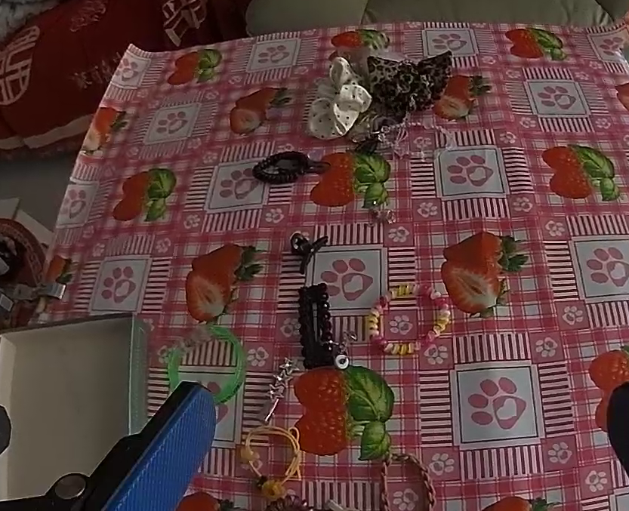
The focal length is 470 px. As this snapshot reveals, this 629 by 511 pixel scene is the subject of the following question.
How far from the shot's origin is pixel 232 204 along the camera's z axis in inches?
20.02

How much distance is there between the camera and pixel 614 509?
27.5cm

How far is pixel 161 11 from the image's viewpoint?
3.305ft

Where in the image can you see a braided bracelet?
(408, 488)

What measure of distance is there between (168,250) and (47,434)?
246mm

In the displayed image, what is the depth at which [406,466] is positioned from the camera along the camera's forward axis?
13.35 inches

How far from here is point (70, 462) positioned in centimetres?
38.9

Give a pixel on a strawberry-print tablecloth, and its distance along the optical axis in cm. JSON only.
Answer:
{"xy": [497, 268], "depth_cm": 40.6}

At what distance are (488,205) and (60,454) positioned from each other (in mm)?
511

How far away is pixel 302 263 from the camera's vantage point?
1.457 ft

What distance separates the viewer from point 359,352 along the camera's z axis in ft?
1.300

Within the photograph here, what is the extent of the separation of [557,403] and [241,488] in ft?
0.908

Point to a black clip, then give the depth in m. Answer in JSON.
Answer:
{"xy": [315, 327], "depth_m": 0.410}

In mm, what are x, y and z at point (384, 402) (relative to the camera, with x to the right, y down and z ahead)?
(55, 122, 370)

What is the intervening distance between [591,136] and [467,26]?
266 millimetres

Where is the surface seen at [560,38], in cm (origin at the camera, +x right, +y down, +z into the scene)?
(34.8, -32.7, 56.1)

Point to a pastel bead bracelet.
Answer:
(408, 321)

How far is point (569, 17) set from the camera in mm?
710

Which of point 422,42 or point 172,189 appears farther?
point 422,42

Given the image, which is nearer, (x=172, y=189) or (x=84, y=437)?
(x=84, y=437)

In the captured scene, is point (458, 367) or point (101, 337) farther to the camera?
point (101, 337)
